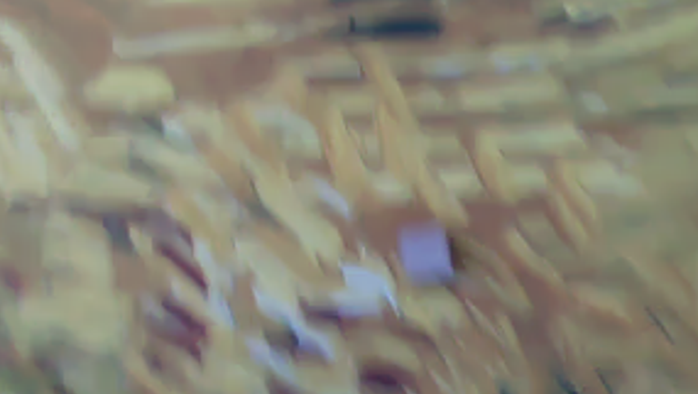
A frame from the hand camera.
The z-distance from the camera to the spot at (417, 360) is 47.6cm.
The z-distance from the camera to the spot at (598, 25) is 47.1cm.
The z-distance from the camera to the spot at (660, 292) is 47.2cm.
